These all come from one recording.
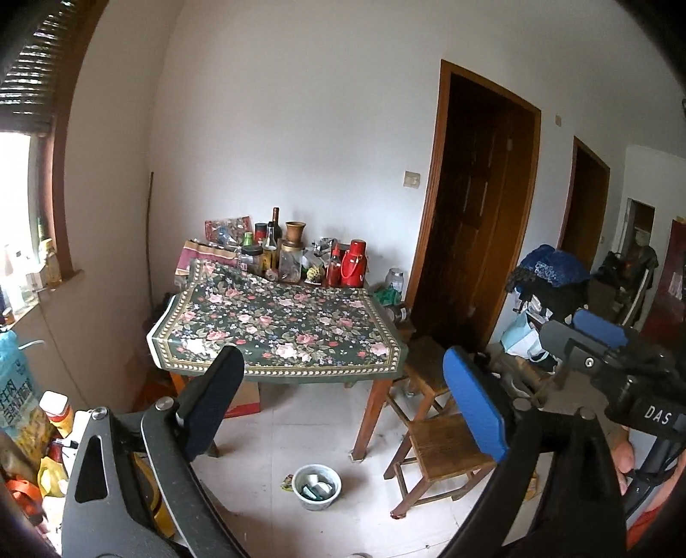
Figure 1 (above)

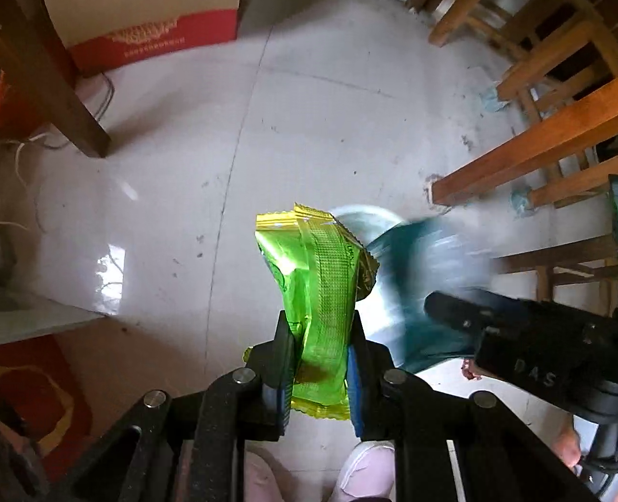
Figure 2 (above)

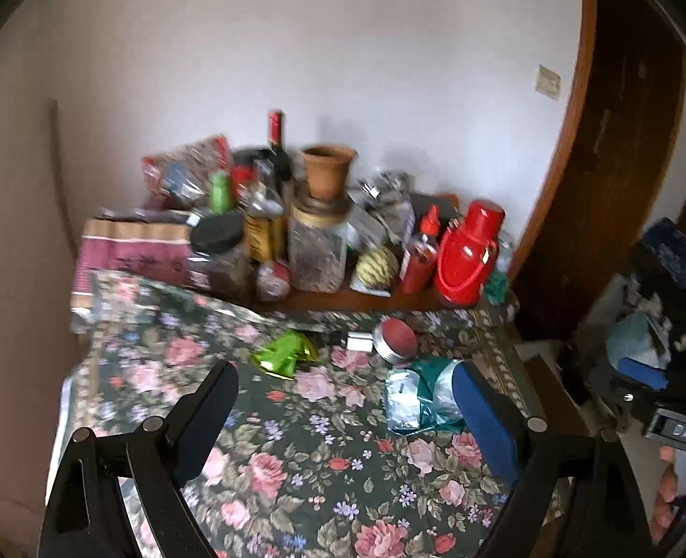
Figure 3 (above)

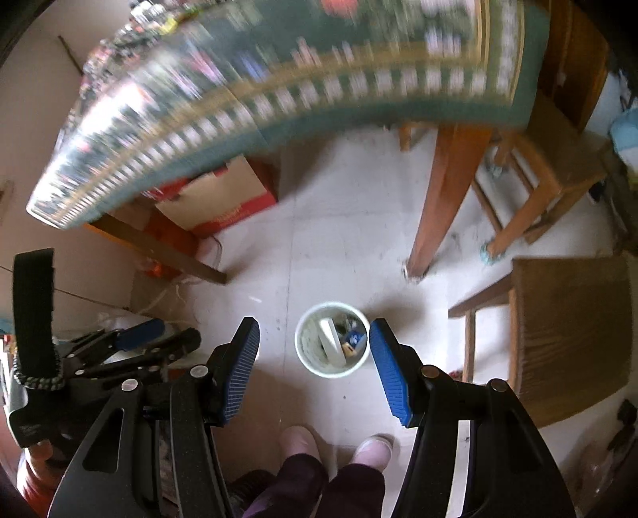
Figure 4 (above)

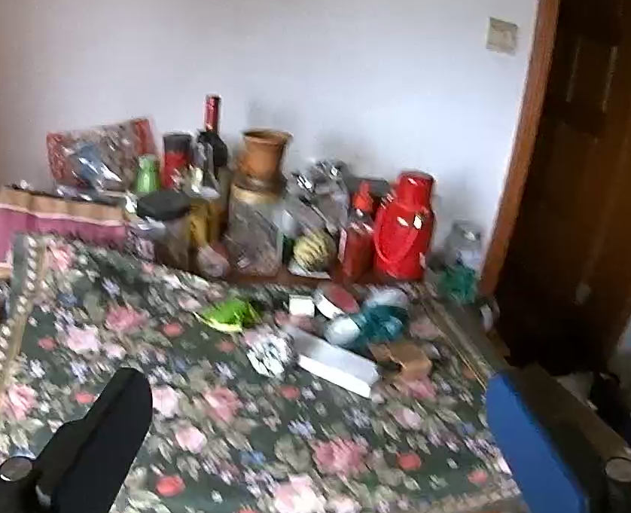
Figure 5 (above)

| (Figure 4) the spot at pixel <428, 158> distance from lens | 81.0 cm |
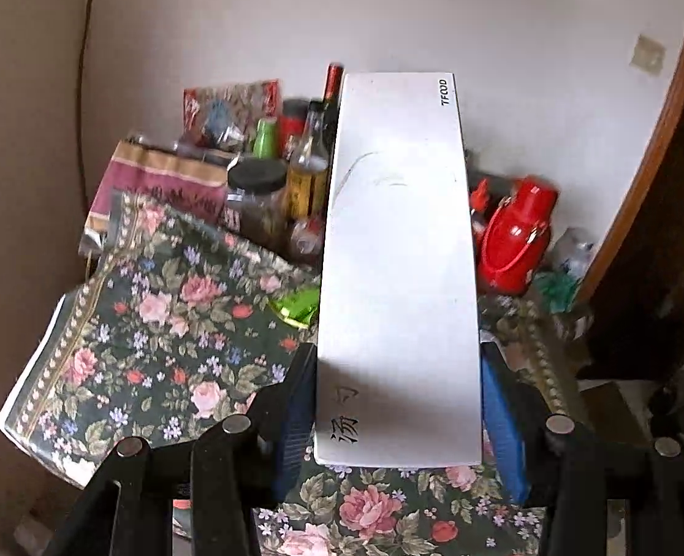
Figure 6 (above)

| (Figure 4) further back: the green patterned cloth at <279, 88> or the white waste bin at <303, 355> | the white waste bin |
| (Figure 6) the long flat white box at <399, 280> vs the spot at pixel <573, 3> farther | the spot at pixel <573, 3> |
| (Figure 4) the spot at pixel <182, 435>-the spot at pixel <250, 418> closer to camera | the spot at pixel <182, 435> |
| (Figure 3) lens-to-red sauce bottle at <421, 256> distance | 49.3 cm |
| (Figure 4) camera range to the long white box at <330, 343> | 62.7 cm |
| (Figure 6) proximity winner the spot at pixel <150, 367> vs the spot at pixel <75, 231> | the spot at pixel <150, 367> |
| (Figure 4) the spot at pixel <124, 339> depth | 16.1 cm |
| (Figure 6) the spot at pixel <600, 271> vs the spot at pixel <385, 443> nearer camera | the spot at pixel <385, 443> |
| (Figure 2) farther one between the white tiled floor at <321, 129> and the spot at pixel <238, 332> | the white tiled floor at <321, 129> |
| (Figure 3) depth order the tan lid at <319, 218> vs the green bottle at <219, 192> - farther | the green bottle |
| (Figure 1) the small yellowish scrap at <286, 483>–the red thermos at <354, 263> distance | 101.0 cm |
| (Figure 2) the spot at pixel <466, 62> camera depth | 64.6 cm |
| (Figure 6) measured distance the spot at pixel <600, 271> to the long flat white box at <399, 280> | 110.9 cm |
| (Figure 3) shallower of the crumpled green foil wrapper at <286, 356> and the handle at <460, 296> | the crumpled green foil wrapper |
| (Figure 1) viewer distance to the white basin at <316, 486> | 78.5 cm |
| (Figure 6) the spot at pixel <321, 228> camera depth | 61.4 cm |
